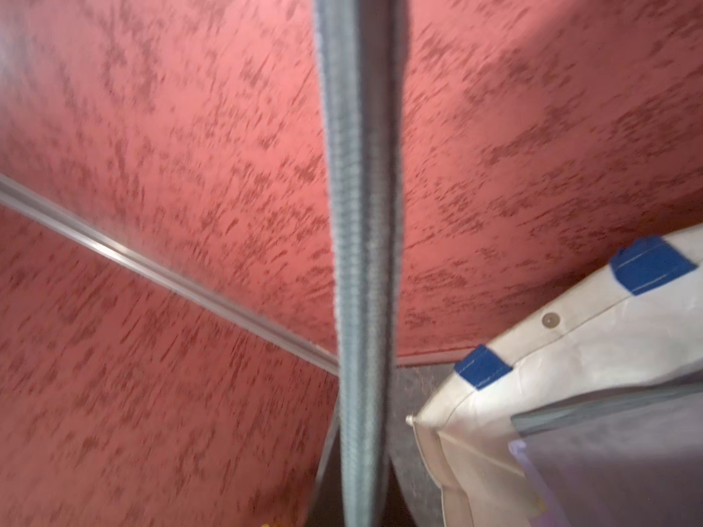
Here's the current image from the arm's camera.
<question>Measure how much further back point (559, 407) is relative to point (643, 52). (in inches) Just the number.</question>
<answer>4.3</answer>
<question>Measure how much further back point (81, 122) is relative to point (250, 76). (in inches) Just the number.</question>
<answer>4.4</answer>
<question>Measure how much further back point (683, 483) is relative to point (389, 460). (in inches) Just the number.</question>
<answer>7.1</answer>
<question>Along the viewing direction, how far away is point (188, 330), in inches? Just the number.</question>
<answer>28.8</answer>
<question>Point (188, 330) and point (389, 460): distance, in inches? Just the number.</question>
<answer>30.9</answer>
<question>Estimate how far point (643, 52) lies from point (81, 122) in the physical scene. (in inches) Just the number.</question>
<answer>21.9</answer>
